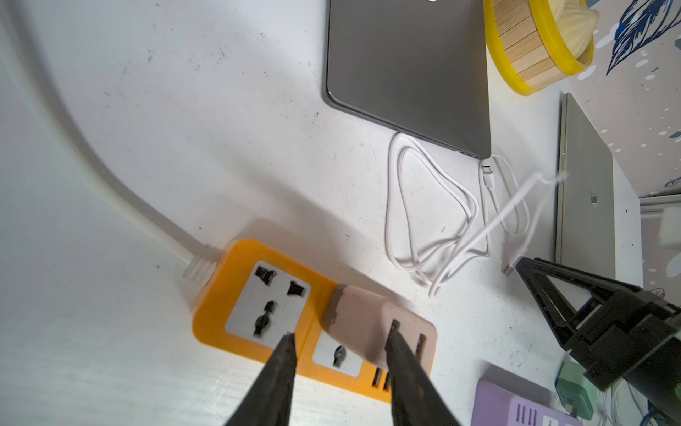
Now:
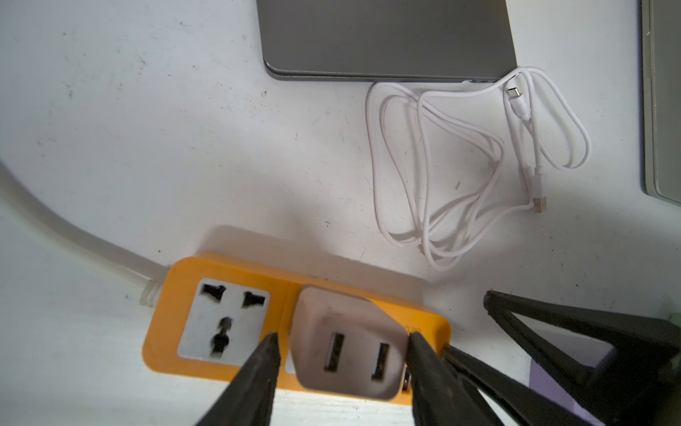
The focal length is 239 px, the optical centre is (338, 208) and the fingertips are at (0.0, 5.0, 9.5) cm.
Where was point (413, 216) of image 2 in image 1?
[411, 246]
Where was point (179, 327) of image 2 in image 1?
[231, 302]
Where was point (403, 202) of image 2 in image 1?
[405, 233]
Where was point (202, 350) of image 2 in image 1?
[247, 328]
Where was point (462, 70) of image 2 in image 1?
[456, 141]
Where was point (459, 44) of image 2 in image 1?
[458, 123]
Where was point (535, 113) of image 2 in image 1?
[498, 188]
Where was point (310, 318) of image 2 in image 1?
[364, 308]
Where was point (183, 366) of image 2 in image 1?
[228, 341]
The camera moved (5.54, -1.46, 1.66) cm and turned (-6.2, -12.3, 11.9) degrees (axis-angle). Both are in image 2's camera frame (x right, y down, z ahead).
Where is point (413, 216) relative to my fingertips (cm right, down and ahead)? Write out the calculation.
Same point in image 1: (411, 246)
Lens distortion: small
With the camera's turn undone = (411, 246) rotated by (6.2, 12.3, -11.9) degrees = (475, 199)
Parallax in x = 475 - 413 = 62 px
Pixels from centre = 475 - 338 = 137 px
Depth = (focal length × move right - pixels from centre × move ahead) / parallax = (239 × 5.54 - 137 × 1.66) / 62 = (1324.06 - 227.42) / 62 = 1096.64 / 62 = 17.7 cm
Right of the camera = (x - centre x) × depth / focal length = (413 - 338) × 17.7 / 239 = 5.6 cm
Down from the camera = (y - centre y) × depth / focal length = (216 - 208) × 17.7 / 239 = 0.6 cm
From the fingertips = (right, down, depth) - fingertips = (5.6, 0.6, 17.7) - (0.0, 5.0, 9.5) = (5.6, -4.4, 8.2) cm
Would the fingertips close on that exact spot? no
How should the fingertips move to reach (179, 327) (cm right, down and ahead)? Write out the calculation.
Same point in image 1: (231, 302)
Lens distortion: small
With the camera's turn undone = (231, 302) rotated by (6.2, 12.3, -11.9) degrees = (307, 282)
Parallax in x = 307 - 179 = 128 px
Pixels from centre = 307 - 338 = -31 px
Depth = (focal length × move right - pixels from centre × move ahead) / parallax = (239 × 5.54 - (-31) × 1.66) / 128 = (1324.06 - (-51.46)) / 128 = 1375.52 / 128 = 10.7 cm
Right of the camera ≈ -7.1 cm
Down from the camera ≈ 5.0 cm
From the fingertips = (right, down, depth) - fingertips = (-7.1, 5.0, 10.7) - (0.0, 5.0, 9.5) = (-7.1, 0.0, 1.2) cm
Would the fingertips close on that exact spot? no
